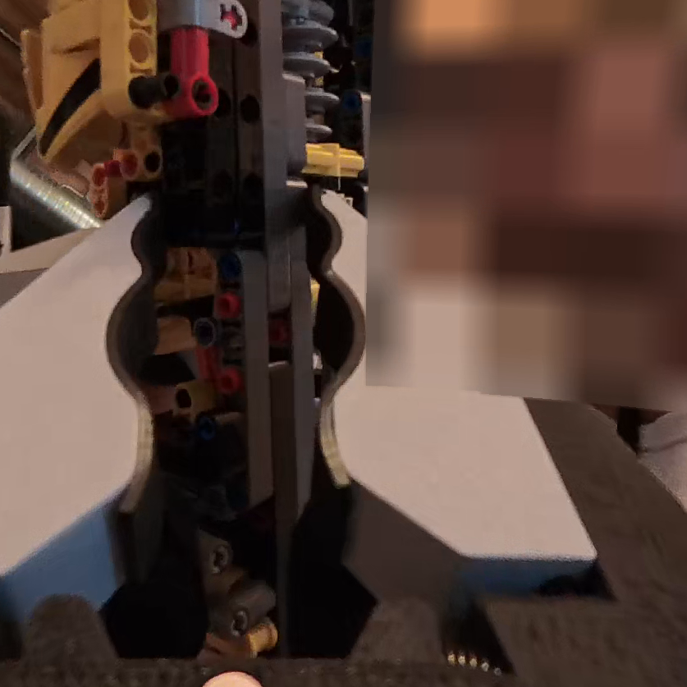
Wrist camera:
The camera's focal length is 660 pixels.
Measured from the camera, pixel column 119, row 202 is 5.5 in away.
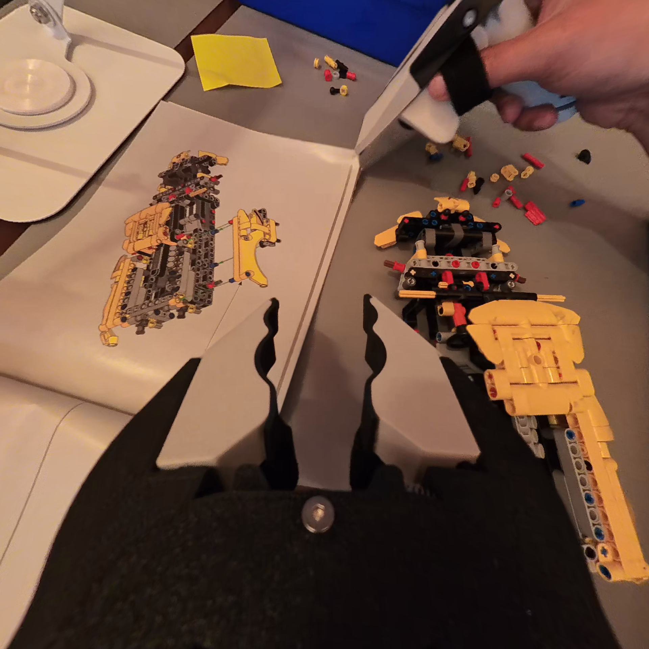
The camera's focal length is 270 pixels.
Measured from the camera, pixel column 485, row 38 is 6.7 in away.
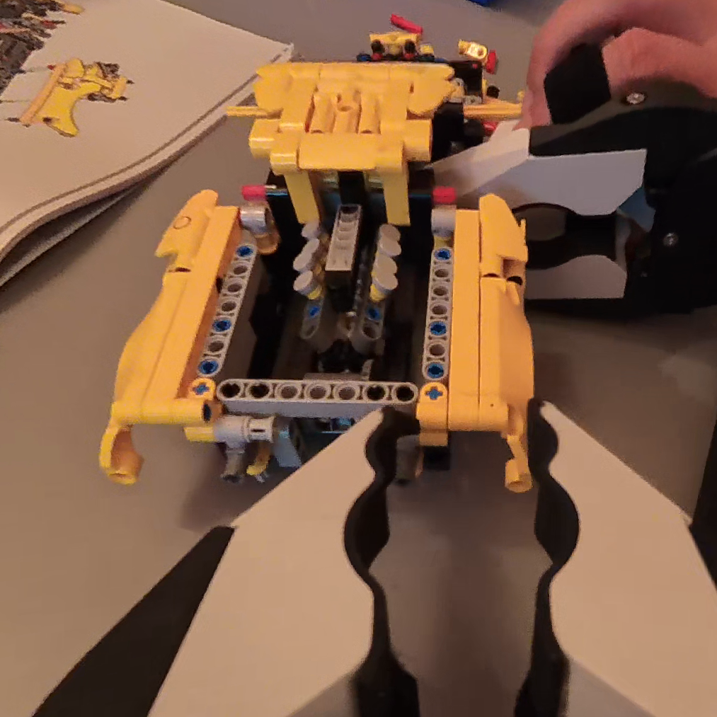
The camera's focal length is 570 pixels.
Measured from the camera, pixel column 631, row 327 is 10.2 in away.
